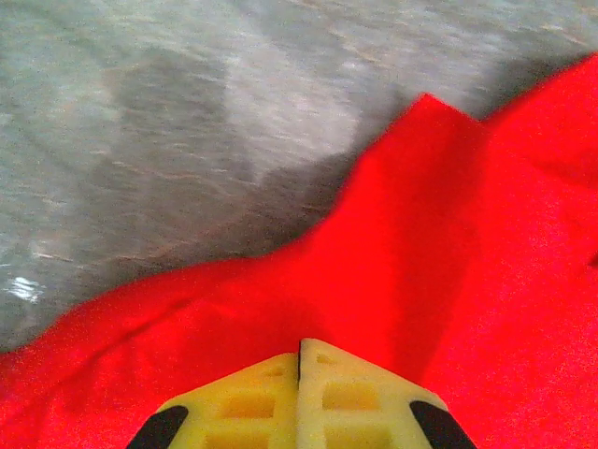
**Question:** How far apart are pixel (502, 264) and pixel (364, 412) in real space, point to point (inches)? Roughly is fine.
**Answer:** The distance is about 3 inches.

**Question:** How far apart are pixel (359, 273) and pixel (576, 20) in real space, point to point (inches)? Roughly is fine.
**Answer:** The distance is about 5 inches.

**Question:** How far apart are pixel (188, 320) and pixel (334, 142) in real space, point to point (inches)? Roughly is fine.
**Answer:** The distance is about 3 inches.

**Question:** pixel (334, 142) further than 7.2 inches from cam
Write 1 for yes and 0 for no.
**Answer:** 0

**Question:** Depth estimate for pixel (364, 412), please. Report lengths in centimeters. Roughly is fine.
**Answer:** About 6 centimeters.

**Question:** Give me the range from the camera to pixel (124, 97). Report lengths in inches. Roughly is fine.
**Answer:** The camera is 4 inches from pixel (124, 97).

